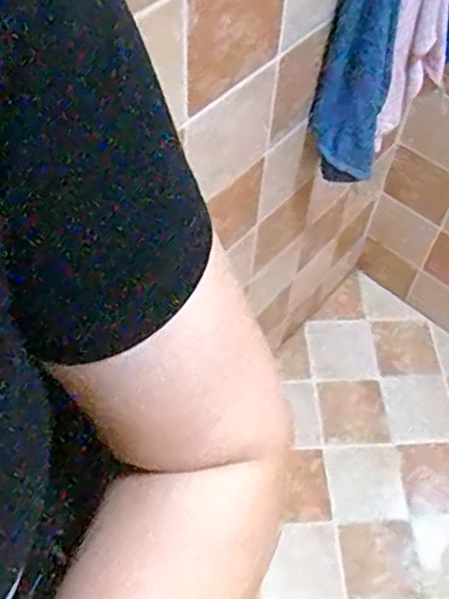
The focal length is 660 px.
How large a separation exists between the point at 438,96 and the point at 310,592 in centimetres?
97.8

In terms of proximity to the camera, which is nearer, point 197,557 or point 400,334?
point 197,557

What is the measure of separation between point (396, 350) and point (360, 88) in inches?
34.96

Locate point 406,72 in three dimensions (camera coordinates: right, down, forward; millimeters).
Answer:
(266, -331, 930)

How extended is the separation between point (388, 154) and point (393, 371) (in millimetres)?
525

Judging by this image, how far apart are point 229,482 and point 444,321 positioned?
4.748 feet

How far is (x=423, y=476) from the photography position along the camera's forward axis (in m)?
1.475

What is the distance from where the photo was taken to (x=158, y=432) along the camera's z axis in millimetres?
260

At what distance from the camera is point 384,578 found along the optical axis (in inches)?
52.42

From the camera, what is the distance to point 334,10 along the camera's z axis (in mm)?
764

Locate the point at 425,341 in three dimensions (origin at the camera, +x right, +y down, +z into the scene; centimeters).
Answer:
(48.7, 9.7, 159.6)

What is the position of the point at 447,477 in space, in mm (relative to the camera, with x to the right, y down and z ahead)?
(485, 380, 1457)

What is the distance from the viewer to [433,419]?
1491mm

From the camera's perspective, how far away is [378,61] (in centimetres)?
79.4

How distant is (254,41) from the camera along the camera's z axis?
2.320ft

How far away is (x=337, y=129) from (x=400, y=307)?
2.955 feet

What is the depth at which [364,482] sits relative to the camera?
4.582ft

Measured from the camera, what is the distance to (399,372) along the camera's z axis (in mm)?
1538

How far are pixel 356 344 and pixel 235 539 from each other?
1.369 meters
